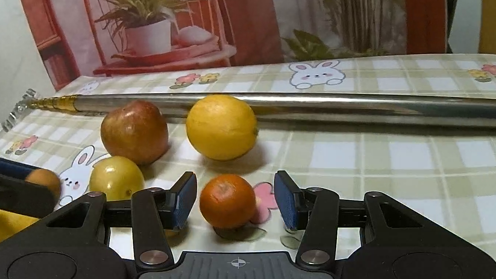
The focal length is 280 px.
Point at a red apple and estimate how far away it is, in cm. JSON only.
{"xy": [134, 131], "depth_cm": 23.1}
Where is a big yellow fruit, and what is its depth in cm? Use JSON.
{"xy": [222, 130], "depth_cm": 21.3}
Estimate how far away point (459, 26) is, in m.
0.613
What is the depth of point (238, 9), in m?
0.582
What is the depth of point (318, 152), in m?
0.219
